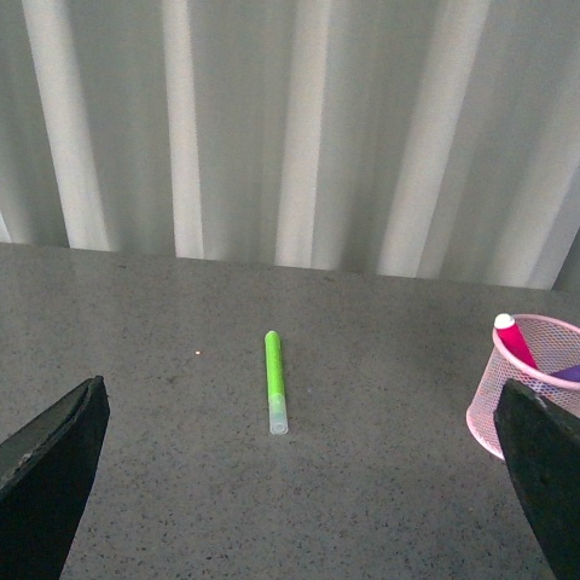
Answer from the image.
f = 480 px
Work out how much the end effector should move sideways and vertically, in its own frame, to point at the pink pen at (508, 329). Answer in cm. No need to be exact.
In gripper coordinates, pointing the fingers straight at the pink pen at (508, 329) calls for a shift of 20 cm right and 15 cm down.
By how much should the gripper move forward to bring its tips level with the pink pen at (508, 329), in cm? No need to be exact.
25 cm from the fingertips.
